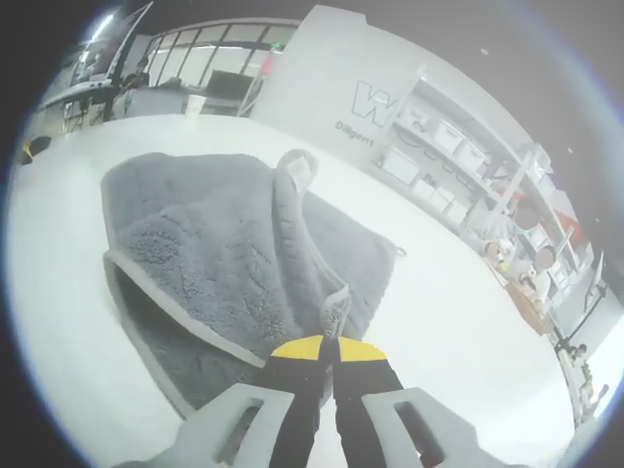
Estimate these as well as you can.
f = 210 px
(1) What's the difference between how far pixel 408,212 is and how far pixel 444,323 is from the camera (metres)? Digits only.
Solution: 0.45
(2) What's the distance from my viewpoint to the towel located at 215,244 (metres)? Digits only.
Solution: 0.15
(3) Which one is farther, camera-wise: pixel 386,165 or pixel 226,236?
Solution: pixel 386,165
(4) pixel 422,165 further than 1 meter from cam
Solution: yep
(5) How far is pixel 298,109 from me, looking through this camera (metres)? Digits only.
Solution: 2.17
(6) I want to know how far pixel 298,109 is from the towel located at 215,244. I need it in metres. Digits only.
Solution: 2.63
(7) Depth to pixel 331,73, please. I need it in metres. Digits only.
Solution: 1.92
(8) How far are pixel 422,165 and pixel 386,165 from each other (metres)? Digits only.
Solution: 0.60
